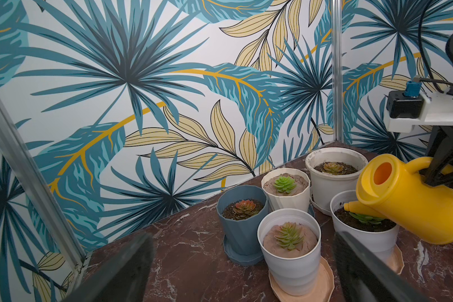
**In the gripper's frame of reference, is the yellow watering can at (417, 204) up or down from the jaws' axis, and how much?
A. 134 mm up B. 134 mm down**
B

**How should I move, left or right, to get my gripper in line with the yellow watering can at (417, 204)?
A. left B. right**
B

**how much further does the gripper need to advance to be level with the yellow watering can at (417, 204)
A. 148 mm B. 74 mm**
A

